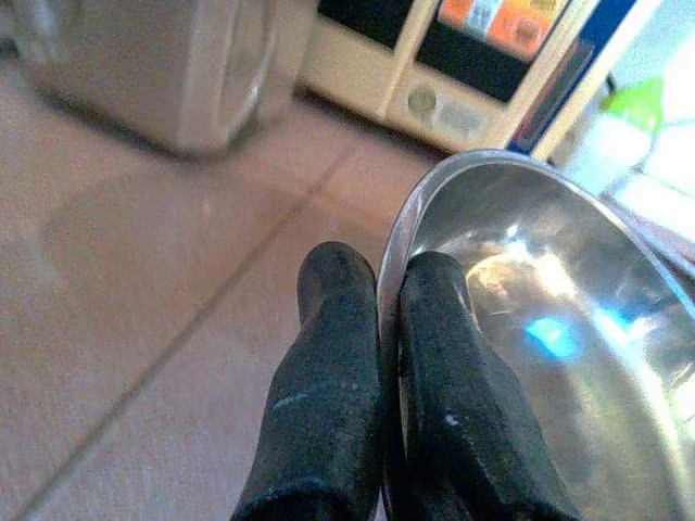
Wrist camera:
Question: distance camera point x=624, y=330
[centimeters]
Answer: Close to 18.7 centimeters.

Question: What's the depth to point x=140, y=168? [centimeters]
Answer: 20.5 centimeters, roughly.

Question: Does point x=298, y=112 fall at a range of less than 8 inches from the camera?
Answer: No.

